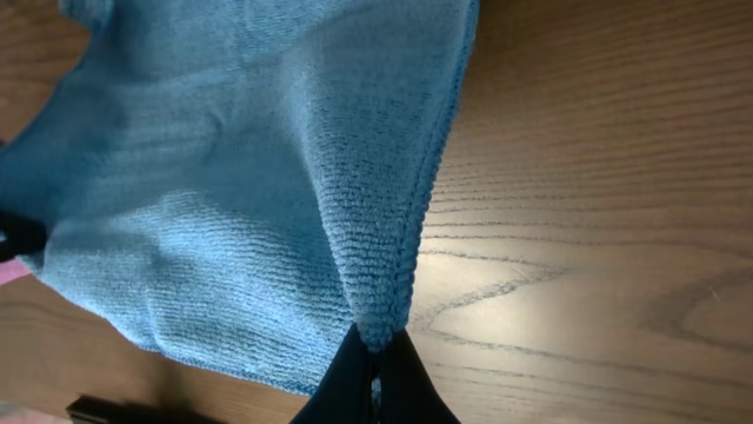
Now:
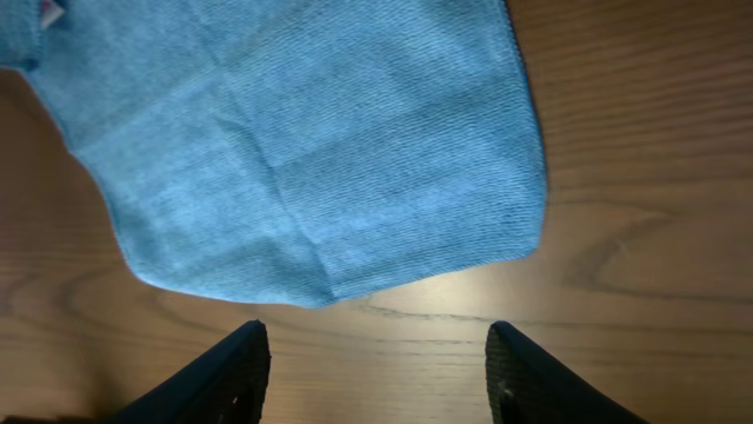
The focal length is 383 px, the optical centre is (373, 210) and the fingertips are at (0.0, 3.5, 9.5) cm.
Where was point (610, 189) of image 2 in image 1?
[702, 232]
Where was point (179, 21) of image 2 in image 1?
[229, 21]
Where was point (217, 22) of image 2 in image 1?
[258, 31]
